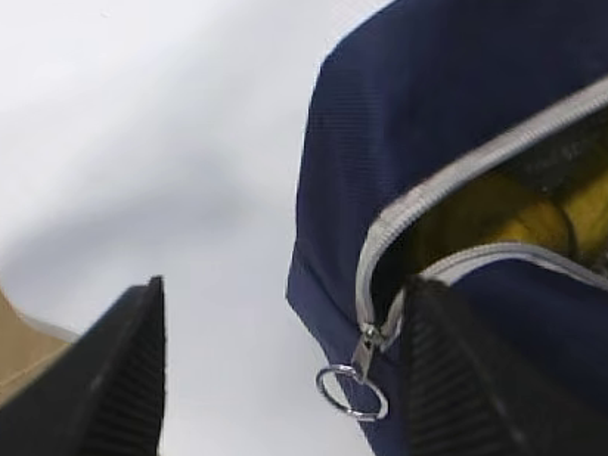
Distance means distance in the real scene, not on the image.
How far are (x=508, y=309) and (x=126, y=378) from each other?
4.91 inches

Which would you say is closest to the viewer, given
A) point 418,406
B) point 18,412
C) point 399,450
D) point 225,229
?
point 18,412

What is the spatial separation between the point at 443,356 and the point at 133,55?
48.4 cm

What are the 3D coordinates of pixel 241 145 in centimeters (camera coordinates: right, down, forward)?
(-4.2, -5.5, 48.0)

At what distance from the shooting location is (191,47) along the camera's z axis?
54.0cm

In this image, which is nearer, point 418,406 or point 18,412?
point 18,412

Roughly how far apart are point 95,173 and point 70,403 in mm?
403

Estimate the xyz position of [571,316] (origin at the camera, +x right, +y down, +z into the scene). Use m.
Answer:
(0.070, 0.023, 0.195)

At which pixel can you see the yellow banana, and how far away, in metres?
(508, 213), 0.305 metres

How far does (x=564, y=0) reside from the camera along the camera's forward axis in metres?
0.231

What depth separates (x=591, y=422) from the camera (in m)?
0.080

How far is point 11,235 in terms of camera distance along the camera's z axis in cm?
43.8

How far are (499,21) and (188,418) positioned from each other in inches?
9.69

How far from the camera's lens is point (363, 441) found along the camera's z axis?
36.8 centimetres

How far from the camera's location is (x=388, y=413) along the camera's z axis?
32.0 centimetres

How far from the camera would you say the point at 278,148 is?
478 millimetres

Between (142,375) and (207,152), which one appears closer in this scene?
(142,375)

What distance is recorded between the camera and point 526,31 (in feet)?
0.748
